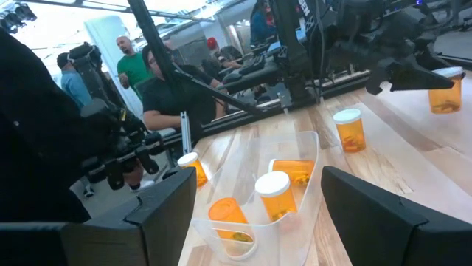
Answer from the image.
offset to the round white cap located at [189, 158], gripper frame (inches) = left: 4, down: 7, forward: 14
